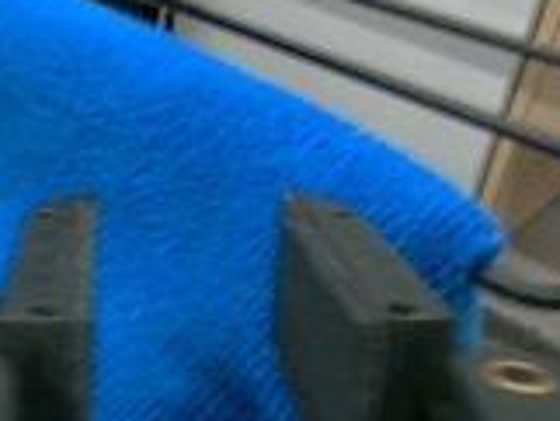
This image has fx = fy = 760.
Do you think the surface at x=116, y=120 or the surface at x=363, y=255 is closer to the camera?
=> The surface at x=363, y=255 is closer to the camera.
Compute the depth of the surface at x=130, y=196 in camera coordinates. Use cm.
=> The surface at x=130, y=196 sits about 15.7 cm away.
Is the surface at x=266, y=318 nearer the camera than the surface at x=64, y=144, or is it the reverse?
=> That would be the surface at x=266, y=318.
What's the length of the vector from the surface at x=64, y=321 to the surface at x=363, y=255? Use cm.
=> They're about 3.5 cm apart.
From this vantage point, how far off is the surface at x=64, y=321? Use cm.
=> The depth is 7.1 cm.
